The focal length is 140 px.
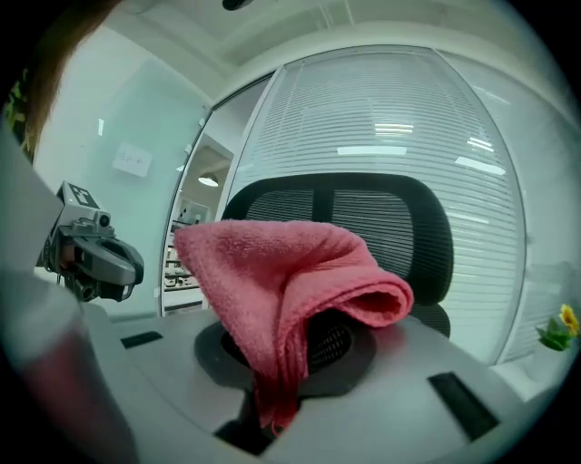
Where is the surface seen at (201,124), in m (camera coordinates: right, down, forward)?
(-0.936, -1.083, 1.065)

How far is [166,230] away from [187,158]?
0.717 m

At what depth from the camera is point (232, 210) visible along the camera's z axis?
0.768 ft

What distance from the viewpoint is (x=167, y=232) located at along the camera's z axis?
100.4 centimetres

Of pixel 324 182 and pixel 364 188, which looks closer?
pixel 364 188

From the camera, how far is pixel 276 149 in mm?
521

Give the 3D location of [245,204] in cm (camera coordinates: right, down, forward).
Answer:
(-8.2, -4.4, 23.8)

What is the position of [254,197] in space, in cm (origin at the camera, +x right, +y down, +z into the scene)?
(-6.6, -5.7, 23.8)

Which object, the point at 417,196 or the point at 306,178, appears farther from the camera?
the point at 306,178

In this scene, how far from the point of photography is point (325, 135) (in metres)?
0.438

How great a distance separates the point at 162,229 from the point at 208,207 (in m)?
2.959

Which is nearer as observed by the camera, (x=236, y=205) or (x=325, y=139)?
(x=236, y=205)

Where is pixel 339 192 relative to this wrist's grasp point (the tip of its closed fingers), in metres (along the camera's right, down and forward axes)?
(0.079, -0.107, 0.089)

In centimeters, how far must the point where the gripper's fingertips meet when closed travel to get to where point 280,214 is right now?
14.6

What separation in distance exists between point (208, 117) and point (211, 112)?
73mm

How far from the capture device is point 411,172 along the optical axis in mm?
291

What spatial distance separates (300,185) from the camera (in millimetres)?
224

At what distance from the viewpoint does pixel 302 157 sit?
18.10 inches

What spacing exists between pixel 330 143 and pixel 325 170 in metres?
0.114

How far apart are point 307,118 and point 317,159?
243 mm

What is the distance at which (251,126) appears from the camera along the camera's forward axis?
59.6 cm

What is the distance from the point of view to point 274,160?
511 millimetres

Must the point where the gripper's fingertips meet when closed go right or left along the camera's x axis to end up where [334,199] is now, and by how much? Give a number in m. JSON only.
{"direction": "right", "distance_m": 0.072}

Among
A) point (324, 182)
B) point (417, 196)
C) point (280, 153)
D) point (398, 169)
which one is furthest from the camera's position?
point (280, 153)

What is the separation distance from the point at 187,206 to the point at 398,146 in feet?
16.305

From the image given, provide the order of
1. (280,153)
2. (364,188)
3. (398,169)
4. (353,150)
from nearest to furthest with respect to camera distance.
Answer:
(364,188)
(398,169)
(353,150)
(280,153)
